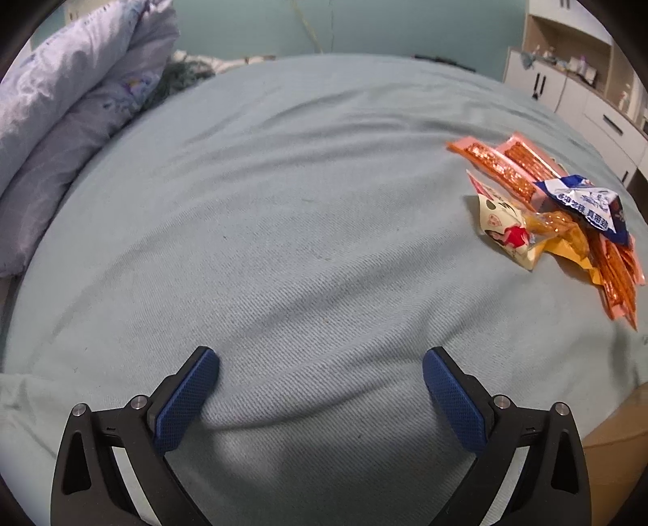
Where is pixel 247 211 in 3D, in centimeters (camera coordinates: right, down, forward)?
(-4.7, -4.2, 15.3)

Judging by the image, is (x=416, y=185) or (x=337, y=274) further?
(x=416, y=185)

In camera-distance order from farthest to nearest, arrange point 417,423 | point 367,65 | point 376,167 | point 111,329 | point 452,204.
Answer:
point 367,65 → point 376,167 → point 452,204 → point 111,329 → point 417,423

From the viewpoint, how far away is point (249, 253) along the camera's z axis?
0.443 ft

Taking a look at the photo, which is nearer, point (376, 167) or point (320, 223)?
point (320, 223)

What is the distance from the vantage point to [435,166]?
174 mm

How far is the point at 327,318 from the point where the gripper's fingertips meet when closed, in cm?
2.3

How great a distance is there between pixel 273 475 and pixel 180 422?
4.4 centimetres

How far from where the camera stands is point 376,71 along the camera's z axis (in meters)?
0.376

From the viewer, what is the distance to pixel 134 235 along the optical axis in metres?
0.150

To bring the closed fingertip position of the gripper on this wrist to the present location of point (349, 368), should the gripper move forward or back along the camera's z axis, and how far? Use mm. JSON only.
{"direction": "back", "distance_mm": 30}

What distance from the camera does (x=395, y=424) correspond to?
0.087 meters

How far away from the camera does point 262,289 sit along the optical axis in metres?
0.121

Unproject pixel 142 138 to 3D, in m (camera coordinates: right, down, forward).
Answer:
(-0.275, -0.210, 0.268)

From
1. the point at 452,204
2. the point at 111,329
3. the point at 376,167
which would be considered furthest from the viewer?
the point at 376,167

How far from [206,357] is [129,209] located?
0.555ft

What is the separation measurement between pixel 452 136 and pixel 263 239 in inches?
8.78

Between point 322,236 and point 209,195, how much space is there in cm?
9.5

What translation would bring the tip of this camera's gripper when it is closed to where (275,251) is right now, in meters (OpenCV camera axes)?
(-0.025, -0.048, 0.005)

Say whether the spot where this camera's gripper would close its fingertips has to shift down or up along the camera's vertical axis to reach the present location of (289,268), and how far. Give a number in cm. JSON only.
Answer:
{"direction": "up", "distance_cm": 3.8}

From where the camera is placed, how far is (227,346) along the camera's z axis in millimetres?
108

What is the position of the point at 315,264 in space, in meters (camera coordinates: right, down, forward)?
(-0.003, -0.006, 0.128)

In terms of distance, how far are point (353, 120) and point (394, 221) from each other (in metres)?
0.147

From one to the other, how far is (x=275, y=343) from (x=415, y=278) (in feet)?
0.249

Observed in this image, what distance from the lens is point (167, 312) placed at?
0.117 metres

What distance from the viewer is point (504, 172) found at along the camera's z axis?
0.568 ft

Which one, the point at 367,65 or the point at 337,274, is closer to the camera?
the point at 337,274
